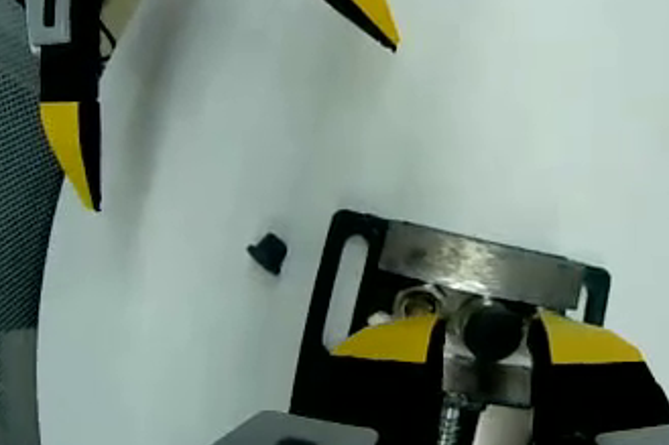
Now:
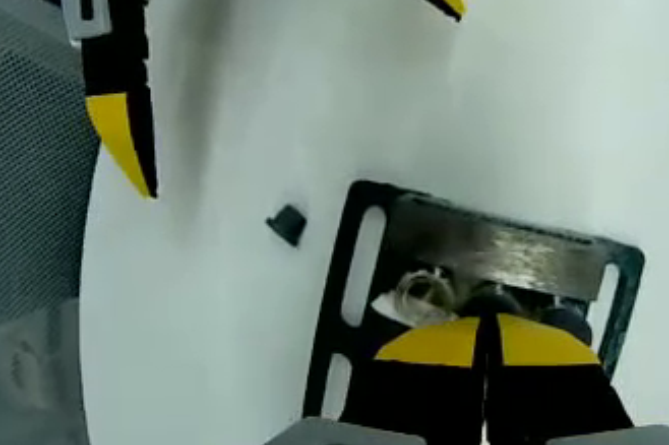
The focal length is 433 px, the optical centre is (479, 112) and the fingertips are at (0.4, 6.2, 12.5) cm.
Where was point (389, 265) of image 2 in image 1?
[376, 287]
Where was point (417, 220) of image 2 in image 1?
[410, 241]
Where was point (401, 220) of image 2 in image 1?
[395, 242]
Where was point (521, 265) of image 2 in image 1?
[504, 278]
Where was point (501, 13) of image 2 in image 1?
[456, 50]
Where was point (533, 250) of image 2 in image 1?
[513, 265]
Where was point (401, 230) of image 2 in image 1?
[396, 250]
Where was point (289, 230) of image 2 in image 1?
[269, 257]
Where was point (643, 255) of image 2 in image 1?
[608, 273]
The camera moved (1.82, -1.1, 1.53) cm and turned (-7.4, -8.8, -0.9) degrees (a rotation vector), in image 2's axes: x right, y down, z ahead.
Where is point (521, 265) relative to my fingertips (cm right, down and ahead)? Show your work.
Same point in image 1: (504, 278)
Lens distortion: small
Without the rotation = (504, 278) rotated by (7.4, 8.8, 0.9) degrees = (567, 220)
Disparity in x = 567 - 521 = 46 px
Pixels from centre = 567 - 479 = 88 px
Depth = (focal length * move right - pixels from centre * move ahead) / disparity = (433 * 1.82 - 88 * 1.53) / 46 = (788.06 - 134.64) / 46 = 653.42 / 46 = 14.2 cm
Right of the camera: about 1.4 cm
Down from the camera: about 5.2 cm
Offset = (right, down, depth) - fingertips = (1.4, 5.2, 14.2) - (0.4, 6.2, 12.5) = (1.0, -1.0, 1.7) cm
Between the fingers? no
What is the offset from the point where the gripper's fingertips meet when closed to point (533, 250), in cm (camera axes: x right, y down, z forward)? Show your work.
Same point in image 1: (513, 265)
Lens distortion: small
Without the rotation = (513, 265) rotated by (7.4, 8.8, 0.9) degrees = (577, 208)
Disparity in x = 577 - 533 = 44 px
Pixels from centre = 577 - 479 = 98 px
Depth = (focal length * move right - pixels from centre * move ahead) / disparity = (433 * 1.82 - 98 * 1.53) / 44 = (788.06 - 149.94) / 44 = 638.12 / 44 = 14.5 cm
Right of the camera: about 1.9 cm
Down from the camera: about 4.8 cm
Offset = (right, down, depth) - fingertips = (1.9, 4.8, 14.5) - (0.4, 6.2, 12.5) = (1.5, -1.4, 2.0) cm
Between the fingers? no
